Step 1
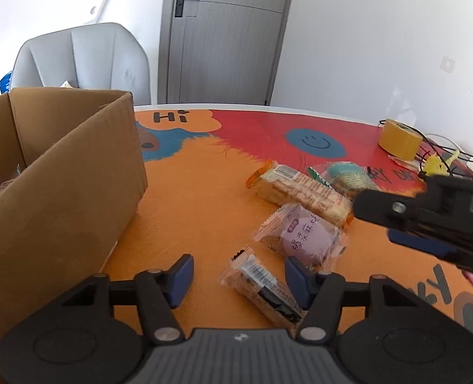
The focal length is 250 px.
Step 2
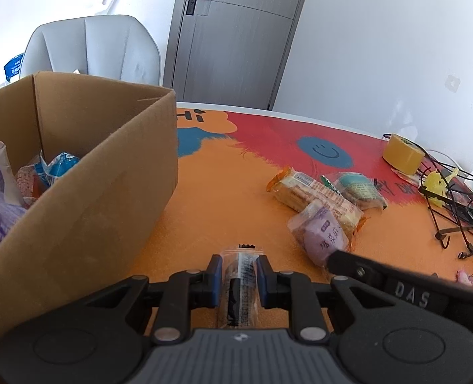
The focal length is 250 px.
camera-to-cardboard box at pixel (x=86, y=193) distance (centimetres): 8
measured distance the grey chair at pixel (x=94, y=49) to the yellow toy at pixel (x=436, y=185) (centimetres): 96
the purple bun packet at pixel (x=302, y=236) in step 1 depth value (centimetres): 17
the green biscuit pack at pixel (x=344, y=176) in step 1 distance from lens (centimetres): 25
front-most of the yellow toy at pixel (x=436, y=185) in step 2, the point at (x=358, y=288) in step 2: point at (x=358, y=288) in step 2
